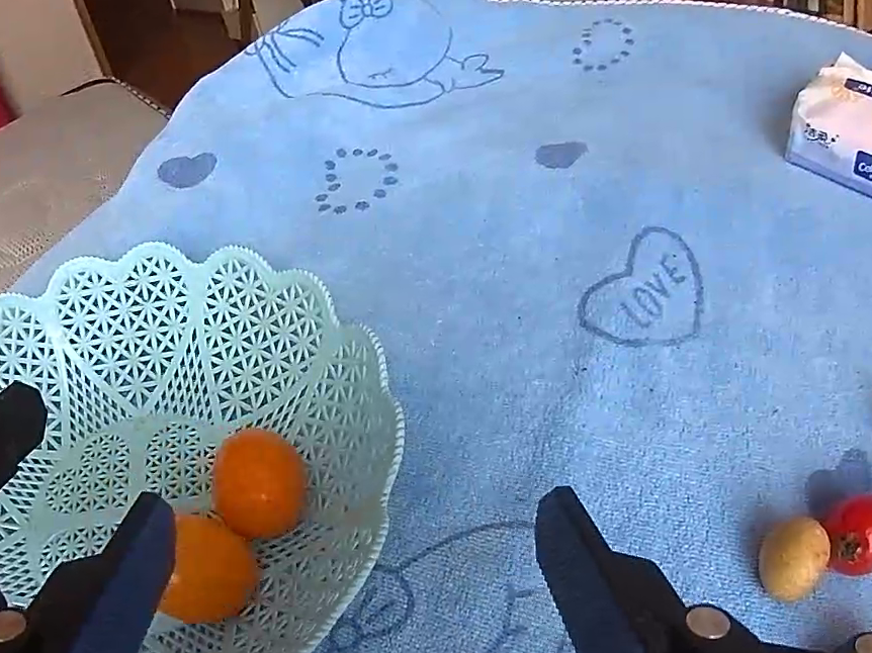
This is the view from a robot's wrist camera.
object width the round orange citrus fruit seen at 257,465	3.2 cm.
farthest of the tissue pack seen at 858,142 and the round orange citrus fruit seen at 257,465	The tissue pack.
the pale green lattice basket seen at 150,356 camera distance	28.1 cm.
